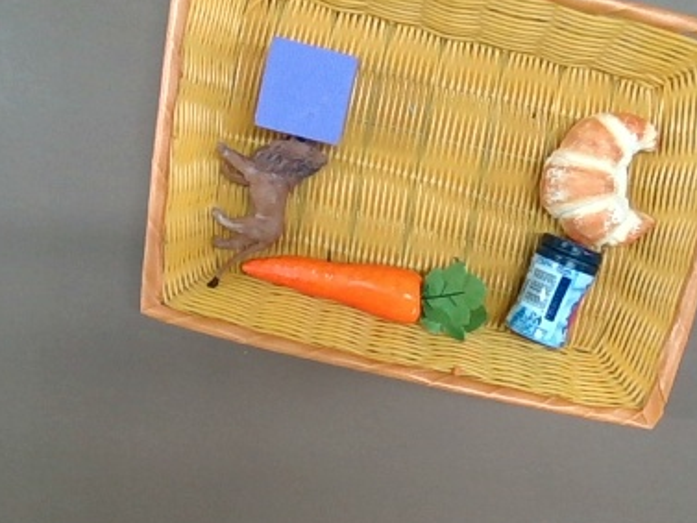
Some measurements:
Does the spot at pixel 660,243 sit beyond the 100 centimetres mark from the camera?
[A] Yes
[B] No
B
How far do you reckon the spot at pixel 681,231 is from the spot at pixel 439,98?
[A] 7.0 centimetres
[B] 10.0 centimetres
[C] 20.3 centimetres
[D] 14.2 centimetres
C
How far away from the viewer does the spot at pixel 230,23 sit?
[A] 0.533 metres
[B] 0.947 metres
A
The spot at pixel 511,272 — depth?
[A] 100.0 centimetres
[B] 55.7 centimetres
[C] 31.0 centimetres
B
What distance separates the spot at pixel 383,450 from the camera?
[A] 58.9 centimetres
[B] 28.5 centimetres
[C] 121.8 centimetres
A
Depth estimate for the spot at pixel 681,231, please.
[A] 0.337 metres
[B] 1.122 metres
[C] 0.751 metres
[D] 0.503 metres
D
